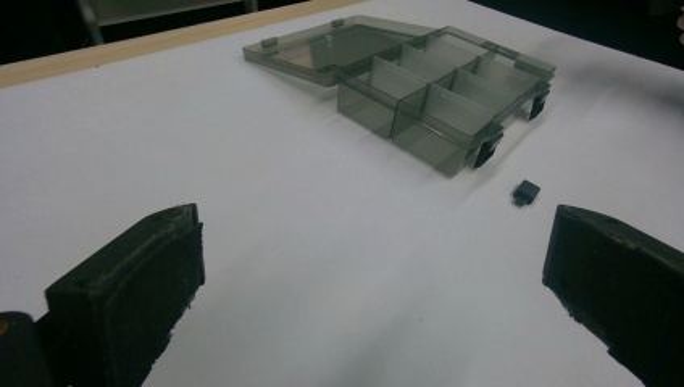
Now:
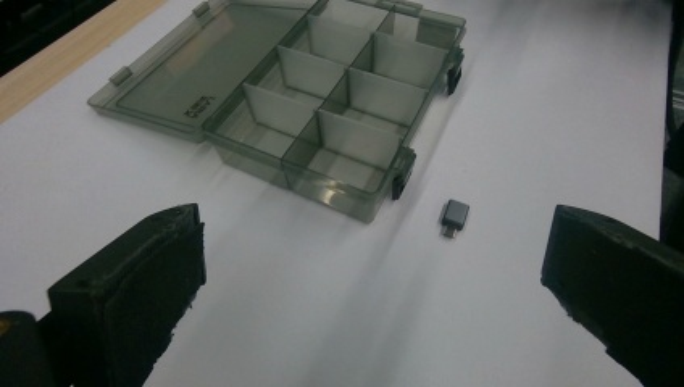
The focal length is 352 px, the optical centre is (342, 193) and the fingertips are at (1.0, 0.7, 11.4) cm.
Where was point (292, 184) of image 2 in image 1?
[395, 134]
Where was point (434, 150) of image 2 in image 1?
[512, 151]
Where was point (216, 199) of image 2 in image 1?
[322, 133]
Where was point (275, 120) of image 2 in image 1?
[387, 91]
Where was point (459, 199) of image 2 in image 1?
[532, 182]
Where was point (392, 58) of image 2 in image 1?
[491, 75]
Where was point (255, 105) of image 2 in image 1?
[375, 75]
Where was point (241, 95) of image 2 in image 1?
[369, 64]
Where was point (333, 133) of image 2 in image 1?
[434, 107]
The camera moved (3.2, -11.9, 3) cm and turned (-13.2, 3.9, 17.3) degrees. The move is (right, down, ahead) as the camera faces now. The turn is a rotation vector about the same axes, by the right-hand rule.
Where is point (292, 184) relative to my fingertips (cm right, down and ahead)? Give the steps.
Match in image 1: (395, 134)
Lens distortion: small
With the camera's turn undone = (395, 134) rotated by (13.2, -3.9, -17.3) degrees = (340, 37)
Parallax in y = 37 - 184 = -147 px
Pixels from centre = 37 - 193 = -156 px
Depth = (focal length · move down - pixels from centre · move ahead) / parallax = (352 · (-11.9) - (-156) · 3) / (-147) = (-4188.8 - (-468)) / (-147) = -3720.8 / (-147) = 25.3 cm
Right of the camera = (x - centre x) · depth / focal length = (292 - 342) · 25.3 / 352 = -3.6 cm
Down from the camera = (y - centre y) · depth / focal length = (184 - 193) · 25.3 / 352 = -0.6 cm
From the fingertips = (right, down, depth) - fingertips = (-3.6, -0.6, 25.3) - (1.0, 0.7, 11.4) = (-4.6, -1.3, 13.9) cm
Would the fingertips close on that exact spot? no
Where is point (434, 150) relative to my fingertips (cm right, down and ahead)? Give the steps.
Match in image 1: (512, 151)
Lens distortion: small
With the camera's turn undone = (512, 151) rotated by (13.2, -3.9, -17.3) degrees = (461, 20)
Parallax in y = 20 - 150 = -130 px
Pixels from centre = 20 - 193 = -173 px
Depth = (focal length · move down - pixels from centre · move ahead) / parallax = (352 · (-11.9) - (-173) · 3) / (-130) = (-4188.8 - (-519)) / (-130) = -3669.8 / (-130) = 28.2 cm
Right of the camera = (x - centre x) · depth / focal length = (434 - 342) · 28.2 / 352 = 7.4 cm
Down from the camera = (y - centre y) · depth / focal length = (150 - 193) · 28.2 / 352 = -3.4 cm
From the fingertips = (right, down, depth) - fingertips = (7.4, -3.4, 28.2) - (1.0, 0.7, 11.4) = (6.4, -4.1, 16.8) cm
Would the fingertips close on that exact spot? no
